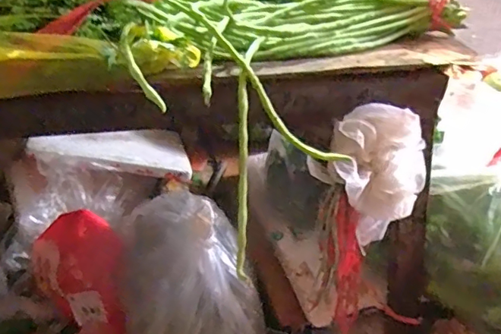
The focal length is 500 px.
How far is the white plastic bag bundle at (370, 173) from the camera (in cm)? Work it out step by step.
Opposite edges: (345, 115), (410, 215)
Real size ≈ 14.6 cm
Size in pixels = sqrt((410 - 345)^2 + (215 - 115)^2) = 119 px
Distance from the camera = focal length * real size / size in pixels = 500 * 14.6 / 119 = 61.3 cm
